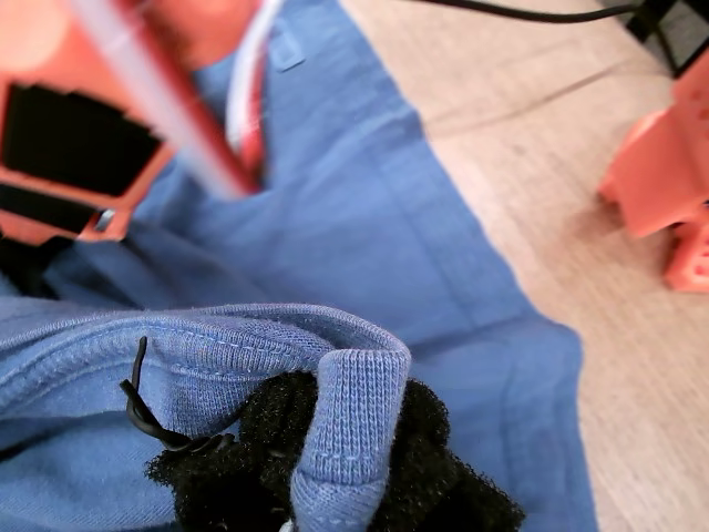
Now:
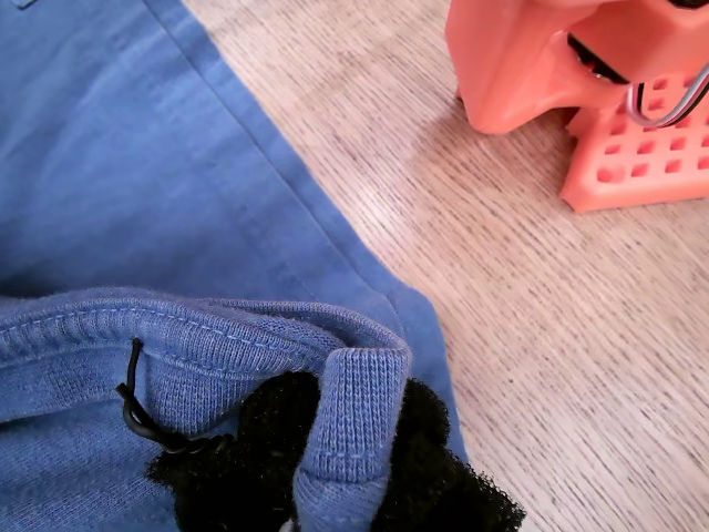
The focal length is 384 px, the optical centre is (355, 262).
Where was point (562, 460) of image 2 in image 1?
[643, 450]
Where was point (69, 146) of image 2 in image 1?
[321, 183]
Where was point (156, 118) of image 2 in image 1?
[382, 173]
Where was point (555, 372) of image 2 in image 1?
[646, 395]
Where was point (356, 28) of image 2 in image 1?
[527, 130]
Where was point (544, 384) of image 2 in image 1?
[638, 401]
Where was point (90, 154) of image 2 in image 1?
[336, 191]
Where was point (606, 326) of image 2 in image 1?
[685, 371]
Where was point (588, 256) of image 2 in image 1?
[679, 322]
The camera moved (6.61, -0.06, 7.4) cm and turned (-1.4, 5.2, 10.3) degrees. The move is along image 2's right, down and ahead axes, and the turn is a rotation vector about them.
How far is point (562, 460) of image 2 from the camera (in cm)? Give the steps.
Match in image 1: (643, 450)
Lens distortion: small
Without the rotation = (643, 450) rotated by (1.4, -5.2, -10.3) degrees = (615, 380)
Parallax in y = 380 - 460 = -80 px
Pixels from centre = 380 - 262 = 118 px
Depth = (focal length · move down - pixels from centre · move ahead) / parallax = (384 · (-0.06) - 118 · 7.4) / (-80) = (-23.04 - 873.2) / (-80) = -896.24 / (-80) = 11.2 cm
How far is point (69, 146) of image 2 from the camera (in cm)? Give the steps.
Match in image 1: (321, 183)
Lens distortion: small
Without the rotation = (321, 183) rotated by (1.4, -5.2, -10.3) degrees = (271, 183)
Parallax in x = 271 - 69 = 202 px
Pixels from centre = 271 - 355 = -84 px
Depth = (focal length · move right - pixels from centre · move ahead) / parallax = (384 · 6.61 - (-84) · 7.4) / 202 = (2538.24 - (-621.6)) / 202 = 3159.84 / 202 = 15.6 cm
